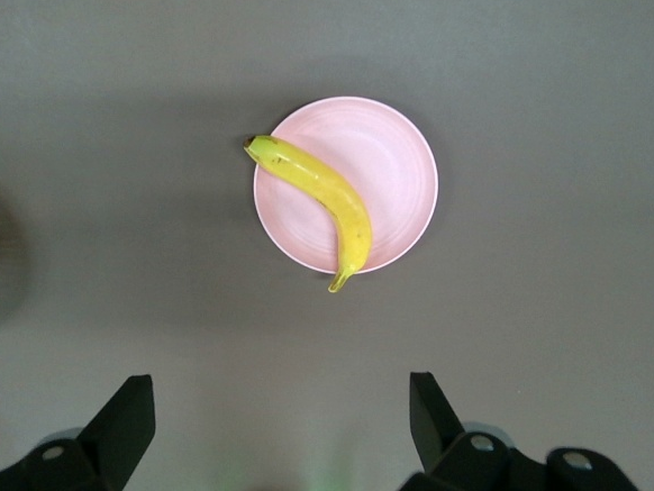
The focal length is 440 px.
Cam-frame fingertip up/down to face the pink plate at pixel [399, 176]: Up.
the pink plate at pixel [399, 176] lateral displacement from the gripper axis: 11 centimeters to the right.
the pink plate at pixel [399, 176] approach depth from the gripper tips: 32 centimeters.
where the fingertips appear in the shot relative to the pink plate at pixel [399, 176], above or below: Below.
